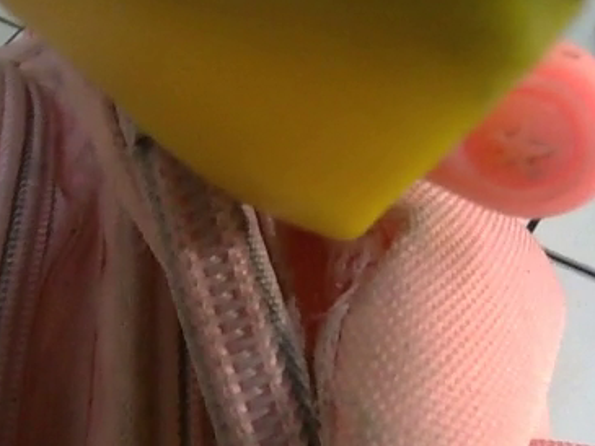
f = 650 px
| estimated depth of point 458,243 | 0.065 m. |
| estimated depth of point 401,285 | 0.062 m. |
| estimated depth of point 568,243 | 0.281 m. |
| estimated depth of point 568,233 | 0.283 m. |
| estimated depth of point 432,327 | 0.060 m. |
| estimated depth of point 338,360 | 0.061 m. |
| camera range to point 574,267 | 0.276 m. |
